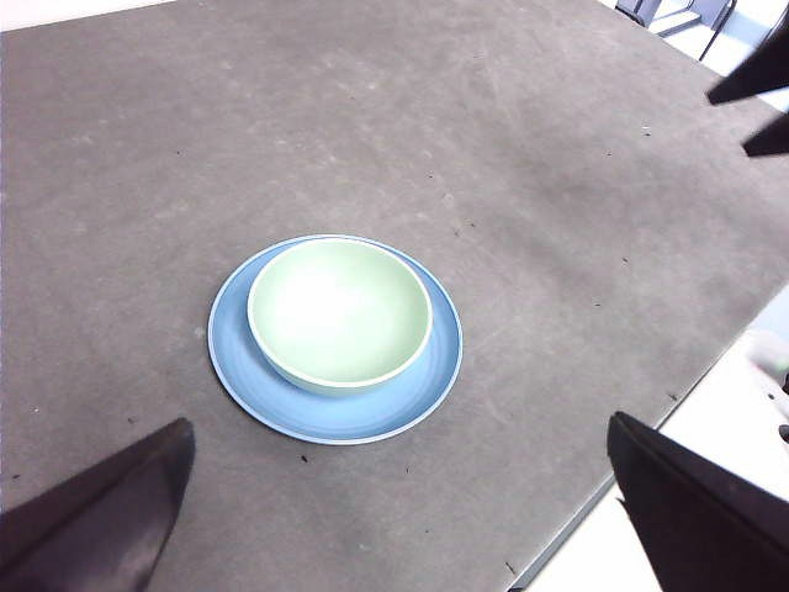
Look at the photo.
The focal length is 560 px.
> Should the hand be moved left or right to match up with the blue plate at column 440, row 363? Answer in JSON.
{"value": "right"}
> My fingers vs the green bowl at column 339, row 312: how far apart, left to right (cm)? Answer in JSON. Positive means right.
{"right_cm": -5.6}
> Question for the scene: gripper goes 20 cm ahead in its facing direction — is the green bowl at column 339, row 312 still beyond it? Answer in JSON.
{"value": true}
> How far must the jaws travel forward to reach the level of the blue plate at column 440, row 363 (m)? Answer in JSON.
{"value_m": 0.307}
